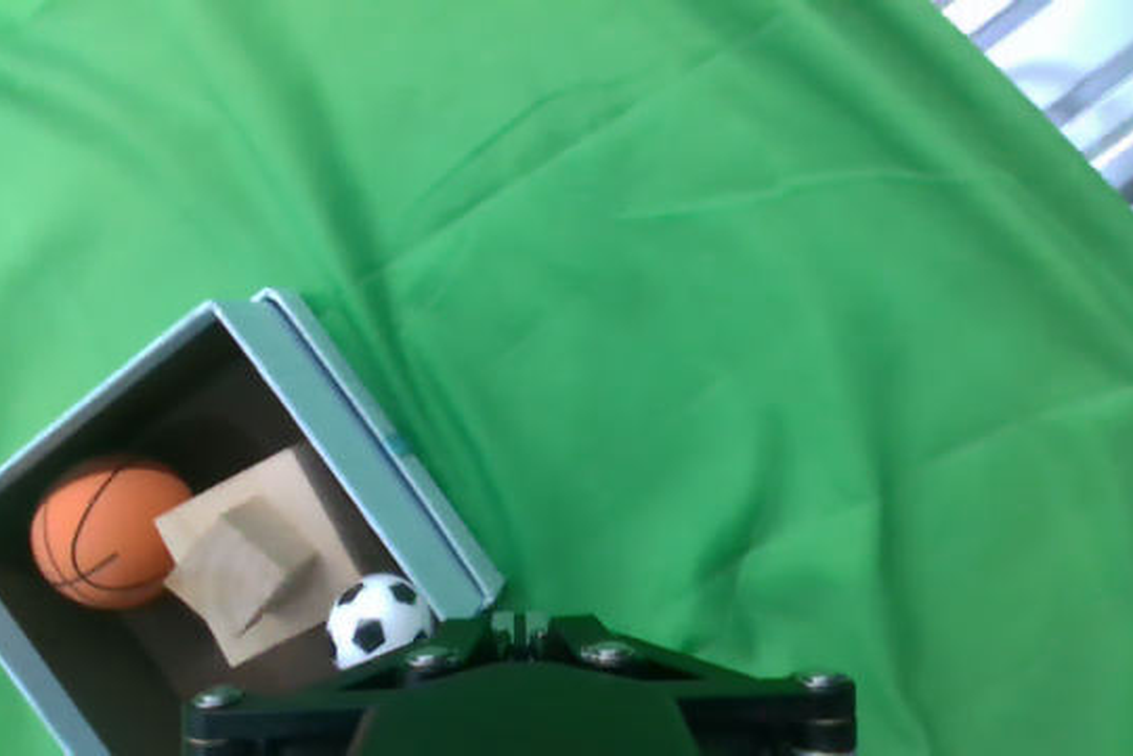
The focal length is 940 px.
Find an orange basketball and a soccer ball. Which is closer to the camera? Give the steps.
Orange basketball: at (108, 534), depth ≈ 34.9 cm
Soccer ball: at (376, 618), depth ≈ 30.7 cm
Compare the depths: 30.7 < 34.9
Answer: soccer ball
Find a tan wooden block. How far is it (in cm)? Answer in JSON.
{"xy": [254, 557], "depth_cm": 31.0}
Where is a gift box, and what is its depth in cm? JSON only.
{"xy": [385, 454], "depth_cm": 37.6}
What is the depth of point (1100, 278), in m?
0.36
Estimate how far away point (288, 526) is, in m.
0.34
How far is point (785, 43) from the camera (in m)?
0.37
